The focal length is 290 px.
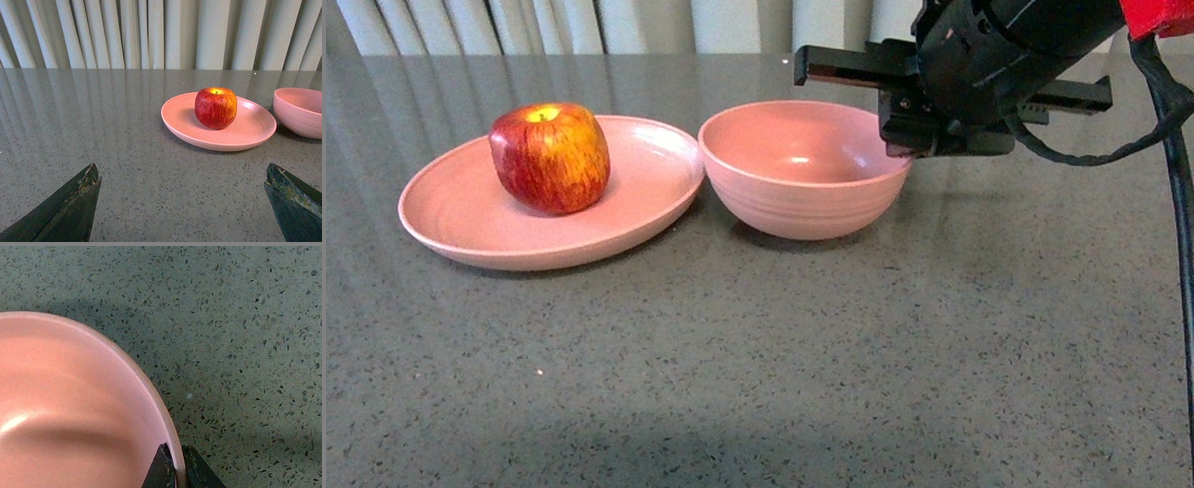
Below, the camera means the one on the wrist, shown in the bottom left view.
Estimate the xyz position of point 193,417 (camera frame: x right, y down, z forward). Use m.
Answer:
(0.016, 0.025, 0.144)

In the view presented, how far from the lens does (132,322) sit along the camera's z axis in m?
0.164

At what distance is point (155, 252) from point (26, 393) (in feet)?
0.360

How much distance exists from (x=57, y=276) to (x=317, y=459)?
175mm

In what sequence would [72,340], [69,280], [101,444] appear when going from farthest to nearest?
[69,280], [101,444], [72,340]

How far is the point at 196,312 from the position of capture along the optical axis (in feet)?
0.525

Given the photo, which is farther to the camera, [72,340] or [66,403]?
[66,403]

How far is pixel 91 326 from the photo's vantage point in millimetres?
166

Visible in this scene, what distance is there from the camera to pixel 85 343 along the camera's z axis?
0.326 ft

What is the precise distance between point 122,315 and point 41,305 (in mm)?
53

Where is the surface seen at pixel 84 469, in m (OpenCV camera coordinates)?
(-0.036, 0.048, 0.128)

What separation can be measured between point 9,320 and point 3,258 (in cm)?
11.8

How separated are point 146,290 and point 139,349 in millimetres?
35

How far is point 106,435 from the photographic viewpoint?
0.128 m

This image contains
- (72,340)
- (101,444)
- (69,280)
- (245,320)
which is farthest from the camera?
(69,280)

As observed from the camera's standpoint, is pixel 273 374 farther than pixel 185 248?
No

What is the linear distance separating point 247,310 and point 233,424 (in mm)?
60

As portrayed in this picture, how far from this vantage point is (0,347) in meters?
0.114

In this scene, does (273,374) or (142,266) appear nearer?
(273,374)

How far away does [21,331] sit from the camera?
0.349ft

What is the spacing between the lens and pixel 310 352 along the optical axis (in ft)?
0.477

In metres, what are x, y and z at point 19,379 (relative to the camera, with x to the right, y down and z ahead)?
(-0.065, 0.006, 0.128)

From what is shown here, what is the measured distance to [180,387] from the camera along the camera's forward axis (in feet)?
0.490
